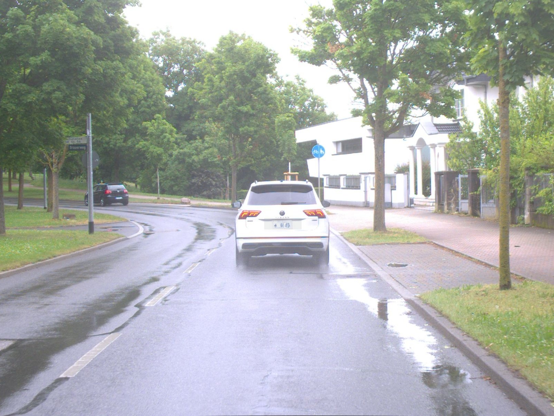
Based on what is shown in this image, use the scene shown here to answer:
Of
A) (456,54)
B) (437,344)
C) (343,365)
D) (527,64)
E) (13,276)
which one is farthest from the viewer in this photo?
(456,54)

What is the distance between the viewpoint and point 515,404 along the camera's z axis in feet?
28.4

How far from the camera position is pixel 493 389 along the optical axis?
369 inches

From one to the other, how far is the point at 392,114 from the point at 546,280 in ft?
49.3

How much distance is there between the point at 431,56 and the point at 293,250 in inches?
487

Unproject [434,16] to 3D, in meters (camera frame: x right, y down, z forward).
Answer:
(3.95, -4.77, 29.69)

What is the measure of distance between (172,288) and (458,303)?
603 centimetres

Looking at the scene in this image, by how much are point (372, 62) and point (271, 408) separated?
22195 millimetres

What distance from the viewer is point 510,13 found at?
13823 millimetres

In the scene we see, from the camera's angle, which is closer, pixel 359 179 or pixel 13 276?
pixel 13 276

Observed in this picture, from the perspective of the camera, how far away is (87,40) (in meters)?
32.3

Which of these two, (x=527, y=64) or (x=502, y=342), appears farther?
(x=527, y=64)

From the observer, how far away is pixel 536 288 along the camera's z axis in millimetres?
17054

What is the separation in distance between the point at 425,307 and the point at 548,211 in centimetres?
1983

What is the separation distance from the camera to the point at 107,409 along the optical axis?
8.60 m

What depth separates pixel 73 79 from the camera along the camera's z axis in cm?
3290

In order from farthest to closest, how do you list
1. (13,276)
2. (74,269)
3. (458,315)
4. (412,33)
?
(412,33), (74,269), (13,276), (458,315)

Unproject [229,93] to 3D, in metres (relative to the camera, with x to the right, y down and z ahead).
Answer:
(-2.66, -6.35, 66.32)

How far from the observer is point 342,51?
101 ft

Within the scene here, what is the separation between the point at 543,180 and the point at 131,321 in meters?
21.7

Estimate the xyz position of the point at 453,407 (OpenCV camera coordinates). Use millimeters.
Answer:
(1309, 1467, 8776)

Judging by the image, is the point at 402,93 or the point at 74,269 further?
the point at 402,93

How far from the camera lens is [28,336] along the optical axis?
42.4ft
